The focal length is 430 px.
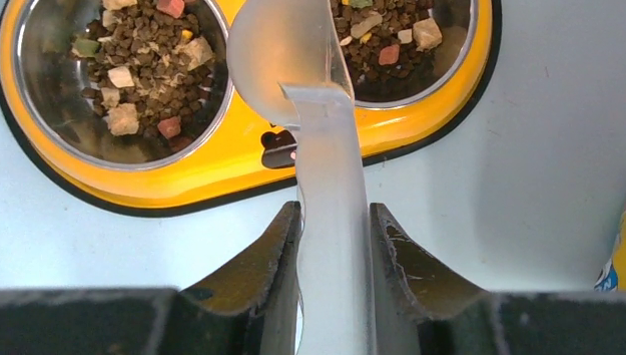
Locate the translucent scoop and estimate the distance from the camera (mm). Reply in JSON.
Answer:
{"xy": [291, 28], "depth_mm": 152}

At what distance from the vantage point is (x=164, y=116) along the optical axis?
314 mm

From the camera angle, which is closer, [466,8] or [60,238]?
[466,8]

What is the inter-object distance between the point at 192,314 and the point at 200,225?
1.036 ft

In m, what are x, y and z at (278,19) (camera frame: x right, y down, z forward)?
(-0.012, -0.057, 0.154)

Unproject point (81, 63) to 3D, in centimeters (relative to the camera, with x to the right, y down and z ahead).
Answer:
(-16.2, -8.0, 31.1)

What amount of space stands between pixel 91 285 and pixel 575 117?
416mm

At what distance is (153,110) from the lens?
31.2cm

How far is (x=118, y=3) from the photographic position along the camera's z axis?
27.9 centimetres

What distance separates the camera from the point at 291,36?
0.151 m

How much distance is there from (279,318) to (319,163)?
0.221 feet

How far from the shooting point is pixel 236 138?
0.288 meters

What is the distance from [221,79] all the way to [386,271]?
0.794 feet

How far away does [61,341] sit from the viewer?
34 mm

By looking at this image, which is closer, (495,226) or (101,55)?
(101,55)

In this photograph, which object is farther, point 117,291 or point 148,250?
point 148,250

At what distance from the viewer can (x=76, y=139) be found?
0.297 metres

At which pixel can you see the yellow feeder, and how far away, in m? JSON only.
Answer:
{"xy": [229, 153], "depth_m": 0.291}

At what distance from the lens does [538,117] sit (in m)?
0.345
